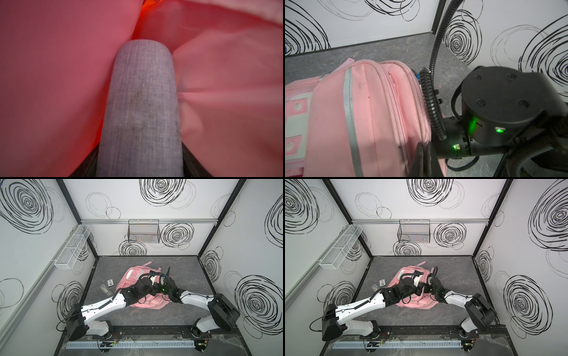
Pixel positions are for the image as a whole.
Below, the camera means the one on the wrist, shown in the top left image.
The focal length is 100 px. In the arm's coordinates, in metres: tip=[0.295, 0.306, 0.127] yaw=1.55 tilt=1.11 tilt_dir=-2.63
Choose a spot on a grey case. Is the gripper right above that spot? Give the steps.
Grey case: pixel (142, 99)
Going straight down, the gripper lands at: (137, 144)
Gap right in the image ≈ 0.030 m
Gap up in the image ≈ 0.030 m
Image right, in the arm's axes = (cos(yaw), sin(yaw)) = (cos(1.55), sin(1.55)) = (0.021, 1.000)
Image up, in the arm's axes = (-sin(yaw), cos(yaw)) = (-1.000, 0.021)
Move = gap right × image right + gap up × image up = 0.030 × (0.021, 1.000) + 0.030 × (-1.000, 0.021) = (-0.029, 0.031) m
Target = tip + move = (0.295, 0.306) + (-0.029, 0.031) = (0.266, 0.337) m
Length of the move = √((-0.029)² + 0.031²) = 0.042 m
Lined up (within 0.02 m)? 0.042 ≥ 0.02, so no
